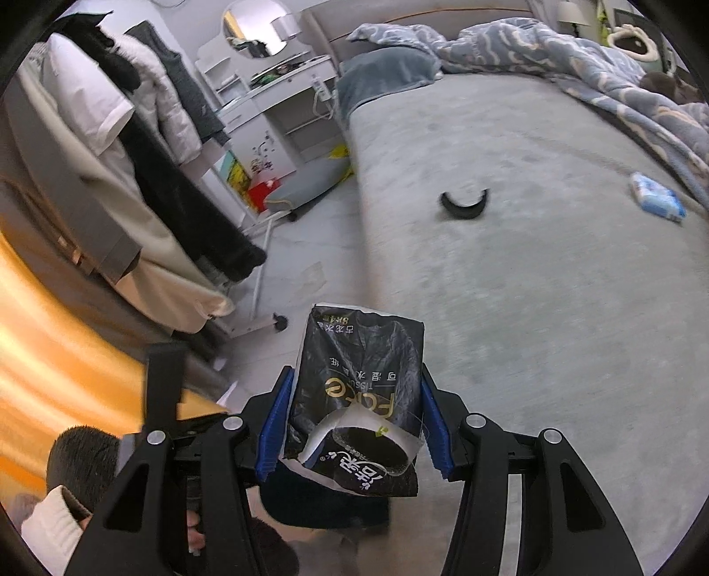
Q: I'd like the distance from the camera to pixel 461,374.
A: 16.5 cm.
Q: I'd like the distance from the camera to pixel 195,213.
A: 50.1 cm.
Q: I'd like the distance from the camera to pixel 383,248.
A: 29.0 cm.
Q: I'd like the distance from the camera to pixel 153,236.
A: 43.6 cm.
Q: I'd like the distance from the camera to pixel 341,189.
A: 130.5 cm.
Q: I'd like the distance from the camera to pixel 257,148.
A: 139.0 cm.
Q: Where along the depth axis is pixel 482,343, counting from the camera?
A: 16.9 cm.
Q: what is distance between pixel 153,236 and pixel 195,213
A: 10.7 cm.
